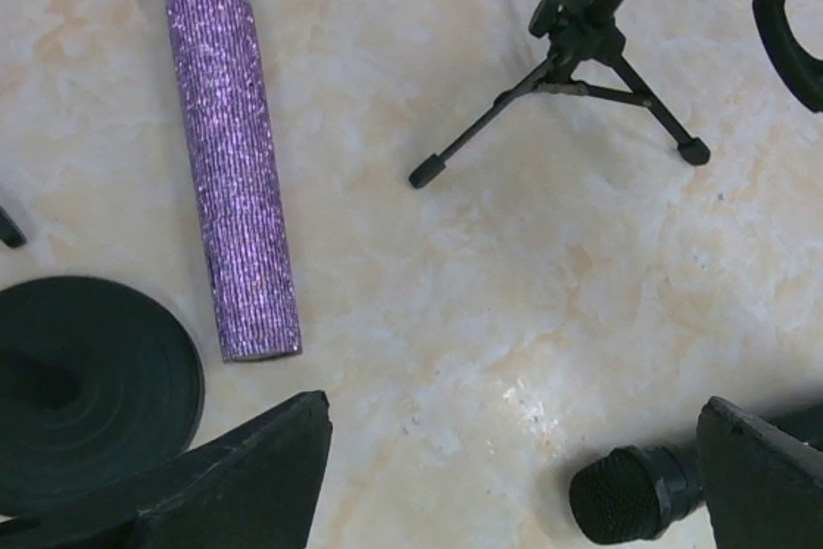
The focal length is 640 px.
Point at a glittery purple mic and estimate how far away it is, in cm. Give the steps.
Position in the image: (228, 118)
Edge pixels: (191, 173), (274, 160)
Apparent size = sqrt((274 - 191)**2 + (173 - 160)**2) = 84 px
Real size ~ 3.8 cm
Depth = focal length * real size / apparent size = 640 * 3.8 / 84 = 29.0 cm
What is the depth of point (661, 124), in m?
0.424
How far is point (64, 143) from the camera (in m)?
0.310
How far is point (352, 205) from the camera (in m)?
0.348
